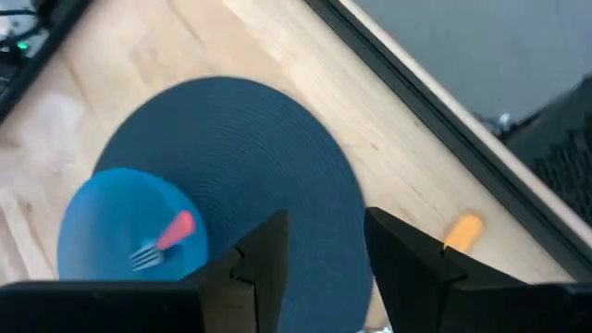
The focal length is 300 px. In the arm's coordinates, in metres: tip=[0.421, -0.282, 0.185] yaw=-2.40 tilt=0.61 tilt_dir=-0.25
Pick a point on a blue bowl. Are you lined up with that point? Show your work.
Blue bowl: at (126, 203)
Spot straight below the gripper: (380, 213)
Offset right in the picture ≈ -0.267 m
Offset up in the picture ≈ 0.010 m
Picture right, in the arm's axes = (cos(yaw), sin(yaw)) = (cos(-2.40), sin(-2.40)) = (-0.737, -0.675)
Picture up, in the arm's axes = (-sin(yaw), cos(yaw)) = (0.675, -0.737)
Move = offset right × picture right + offset up × picture up = -0.267 × (-0.737, -0.675) + 0.010 × (0.675, -0.737) = (0.204, 0.173) m
Goal = tip + move = (0.421, -0.282) + (0.204, 0.173) = (0.625, -0.109) m
Distance to move = √(0.204² + 0.173²) = 0.267 m
Lined up (within 0.02 m)? 0.267 ≥ 0.02, so no
